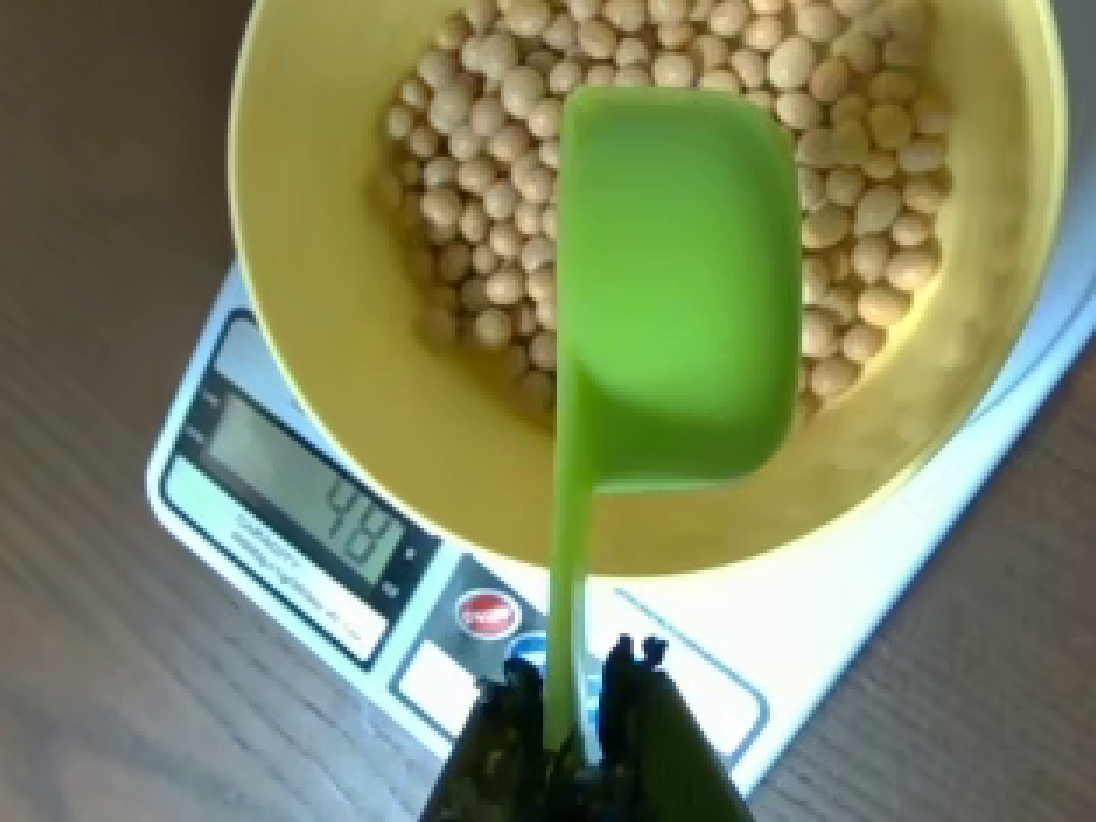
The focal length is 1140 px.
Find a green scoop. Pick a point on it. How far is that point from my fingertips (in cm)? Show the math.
Where the fingertips would meet: pixel (543, 781), depth ~ 9.5 cm
Green scoop: pixel (670, 281), depth ~ 10.6 cm
Forward = object depth - fingertip depth = 10.6 - 9.5 = 1.1 cm
Right of the fingertips ~ 1.2 cm
Down from the fingertips ~ -4.3 cm
Straight-line distance = sqrt(forward**2 + right**2 + down**2) = sqrt(1.1**2 + 1.2**2 + (-4.3)**2) = 4.6 cm
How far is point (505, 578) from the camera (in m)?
0.23
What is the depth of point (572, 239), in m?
0.11
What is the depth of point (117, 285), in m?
0.29
